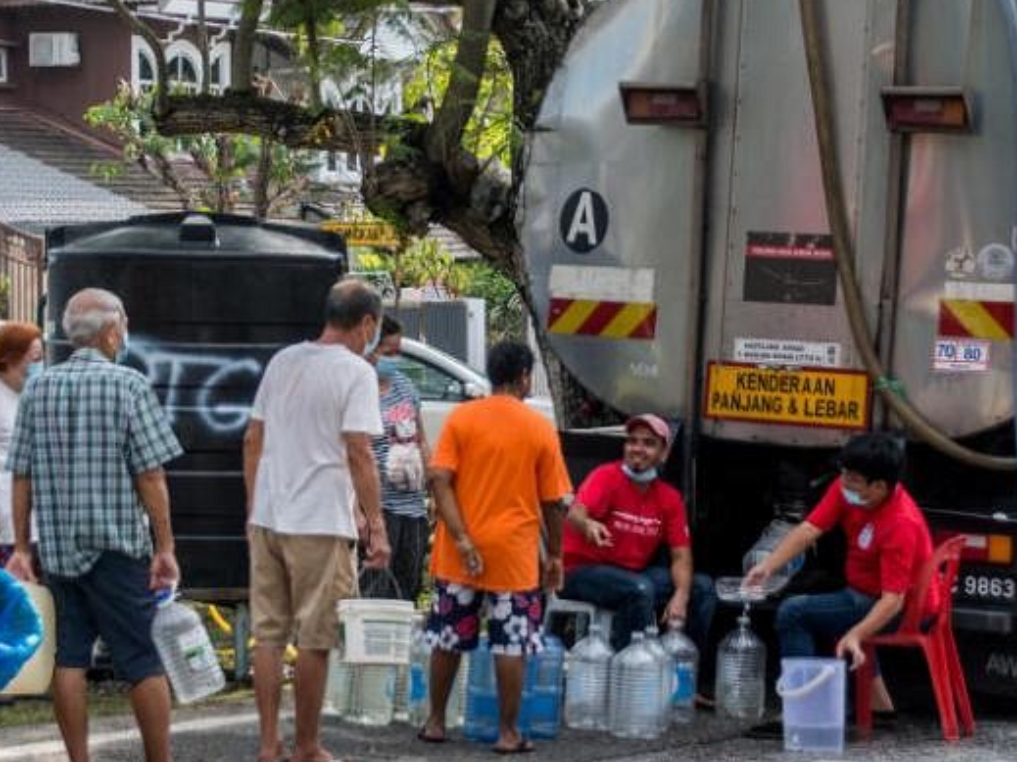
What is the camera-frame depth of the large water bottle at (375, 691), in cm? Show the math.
Opposite edges: (371, 664), (371, 725)
Actual size across the view ~ 24.6 cm
Size in pixels = 725 - 664 = 61 px
Focal length ~ 2710 px
Distance = focal length * actual size / size in pixels = 2710 * 24.6 / 61 = 1092.9 cm
